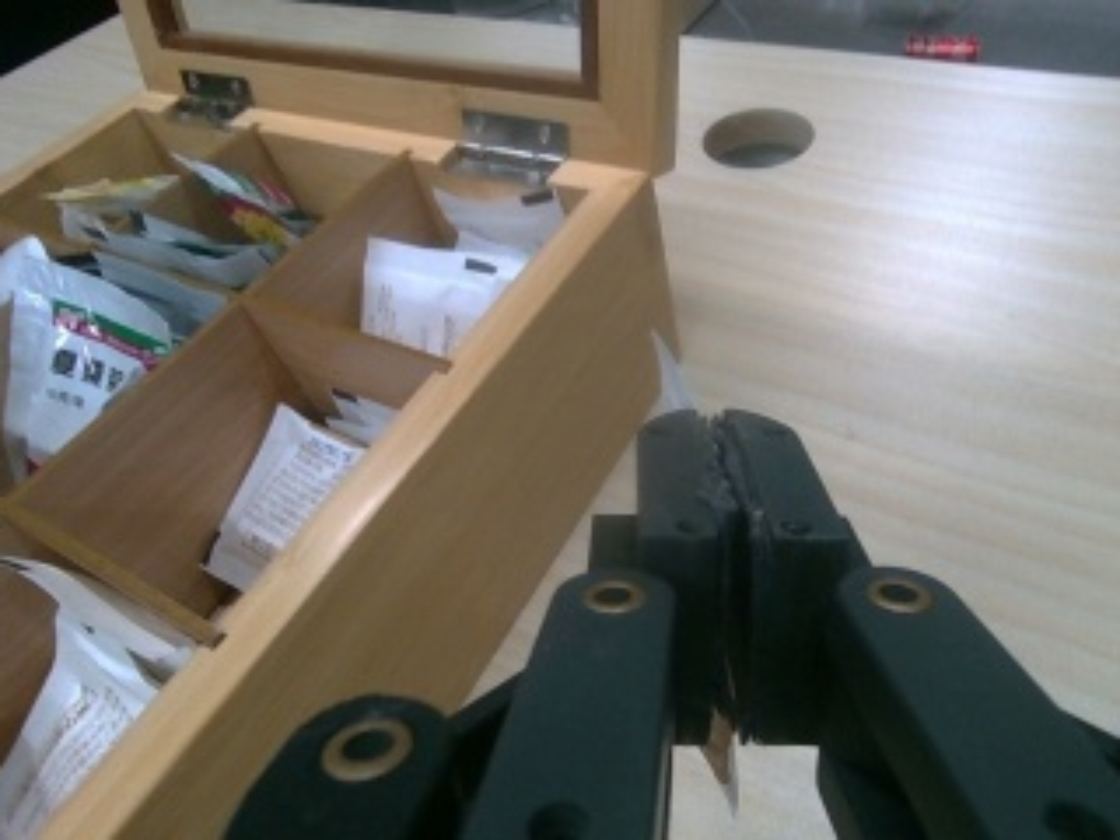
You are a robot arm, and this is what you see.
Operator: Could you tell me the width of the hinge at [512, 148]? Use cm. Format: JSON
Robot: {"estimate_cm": 1.7}
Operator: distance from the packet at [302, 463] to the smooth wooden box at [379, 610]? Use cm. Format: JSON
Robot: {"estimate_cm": 6.7}
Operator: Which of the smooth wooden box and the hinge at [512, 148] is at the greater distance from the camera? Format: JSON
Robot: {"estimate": "hinge"}
